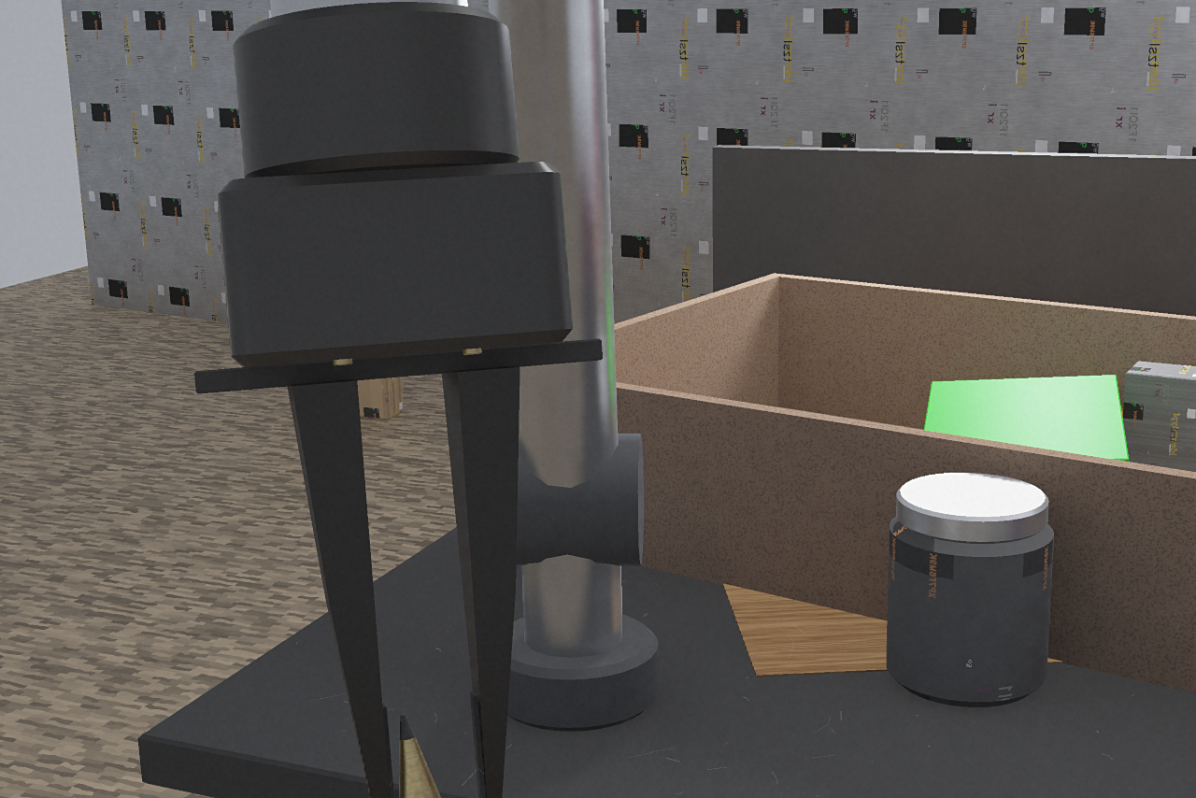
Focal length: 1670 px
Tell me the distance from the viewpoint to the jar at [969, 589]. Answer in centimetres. 86.3 centimetres
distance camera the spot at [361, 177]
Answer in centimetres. 42.7 centimetres
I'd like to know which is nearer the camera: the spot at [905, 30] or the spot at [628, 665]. the spot at [628, 665]
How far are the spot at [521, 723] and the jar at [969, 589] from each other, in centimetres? 24.4 centimetres
